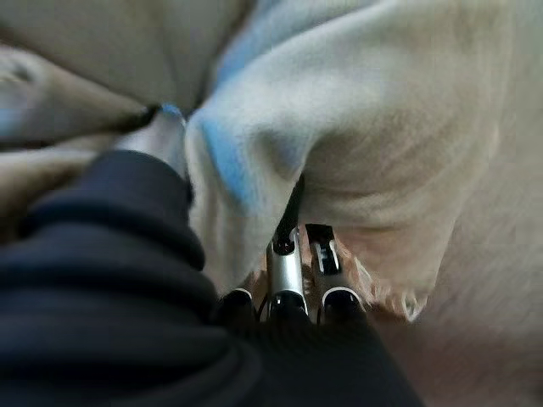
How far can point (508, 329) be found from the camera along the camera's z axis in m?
0.238

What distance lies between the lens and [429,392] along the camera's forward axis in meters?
0.251

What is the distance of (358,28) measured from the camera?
0.078 m

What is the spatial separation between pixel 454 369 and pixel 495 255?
0.110 meters

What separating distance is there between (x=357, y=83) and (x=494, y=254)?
0.272 meters

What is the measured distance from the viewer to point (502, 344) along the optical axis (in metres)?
0.238

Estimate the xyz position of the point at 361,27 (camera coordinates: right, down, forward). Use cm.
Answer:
(3.1, -4.6, 7.8)

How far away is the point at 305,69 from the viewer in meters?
0.077

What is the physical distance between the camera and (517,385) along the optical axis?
0.229 meters

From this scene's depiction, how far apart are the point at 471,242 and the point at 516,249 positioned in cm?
3.2

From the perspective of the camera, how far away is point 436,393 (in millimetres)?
249

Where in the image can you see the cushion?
[387,292]

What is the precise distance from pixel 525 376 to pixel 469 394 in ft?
0.155

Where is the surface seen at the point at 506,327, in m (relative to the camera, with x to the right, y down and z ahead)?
(0.222, 0.123, 0.239)

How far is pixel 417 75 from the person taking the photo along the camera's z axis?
0.085 metres
